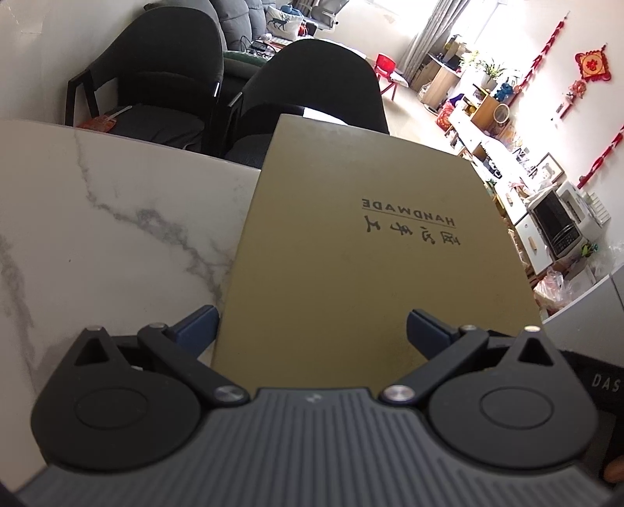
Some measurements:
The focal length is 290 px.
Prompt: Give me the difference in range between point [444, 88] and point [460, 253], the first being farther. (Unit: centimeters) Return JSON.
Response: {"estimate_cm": 321}

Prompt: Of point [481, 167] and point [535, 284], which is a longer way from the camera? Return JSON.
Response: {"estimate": "point [481, 167]"}

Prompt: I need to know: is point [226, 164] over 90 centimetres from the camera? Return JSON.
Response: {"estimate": false}

